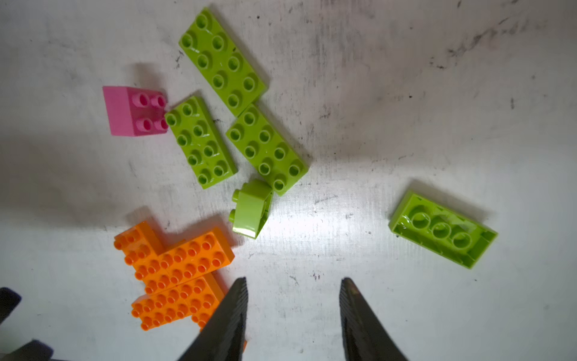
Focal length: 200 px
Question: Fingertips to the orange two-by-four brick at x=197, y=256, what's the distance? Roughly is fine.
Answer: roughly 12 cm

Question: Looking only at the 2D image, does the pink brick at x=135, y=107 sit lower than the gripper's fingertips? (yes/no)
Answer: no

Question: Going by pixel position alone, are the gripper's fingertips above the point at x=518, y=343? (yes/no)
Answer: yes

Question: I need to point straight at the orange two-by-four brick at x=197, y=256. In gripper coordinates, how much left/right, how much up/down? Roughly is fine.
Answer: left 9 cm; down 5 cm

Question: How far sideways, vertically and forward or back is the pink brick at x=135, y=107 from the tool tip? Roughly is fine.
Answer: left 12 cm; up 6 cm; forward 9 cm

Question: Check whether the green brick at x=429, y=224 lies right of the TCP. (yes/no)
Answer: yes

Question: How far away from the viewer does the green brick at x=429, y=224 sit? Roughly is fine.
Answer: roughly 15 cm

